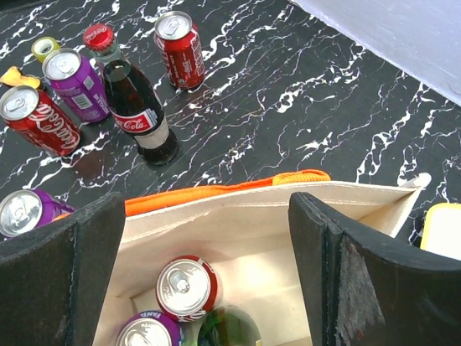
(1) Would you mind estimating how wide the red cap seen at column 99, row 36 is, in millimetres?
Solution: 27 millimetres
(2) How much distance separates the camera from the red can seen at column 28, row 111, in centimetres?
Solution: 42.3 centimetres
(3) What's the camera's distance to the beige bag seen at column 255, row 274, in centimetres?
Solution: 43.7 centimetres
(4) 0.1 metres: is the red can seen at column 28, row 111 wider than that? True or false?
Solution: false
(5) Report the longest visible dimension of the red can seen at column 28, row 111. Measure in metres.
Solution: 0.120 metres
